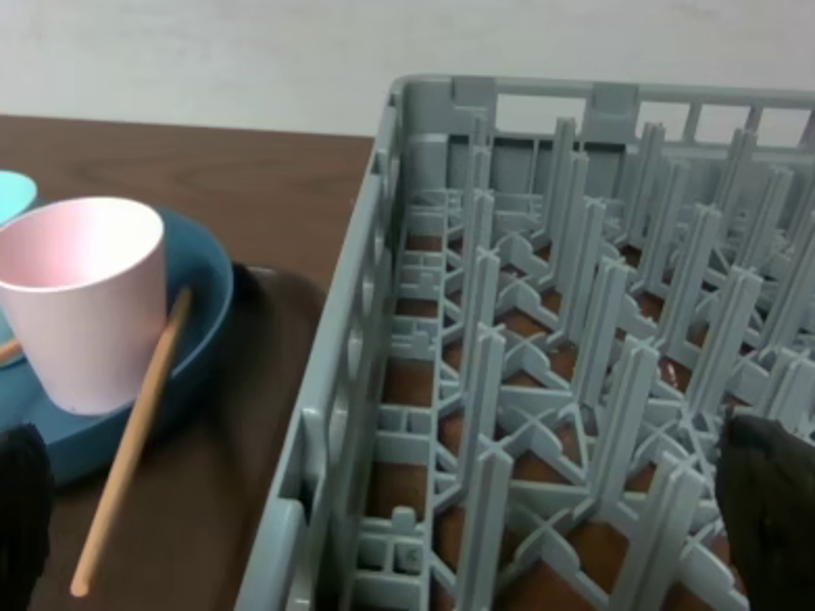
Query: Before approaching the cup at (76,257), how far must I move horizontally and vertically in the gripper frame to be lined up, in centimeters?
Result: Go 14.4 centimeters to the left and 7.6 centimeters down.
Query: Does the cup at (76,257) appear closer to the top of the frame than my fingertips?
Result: Yes.
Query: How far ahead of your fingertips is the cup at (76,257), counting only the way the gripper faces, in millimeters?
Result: 220 millimeters or so.
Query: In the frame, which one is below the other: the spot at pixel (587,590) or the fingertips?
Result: In the frame, the spot at pixel (587,590) is below the fingertips.
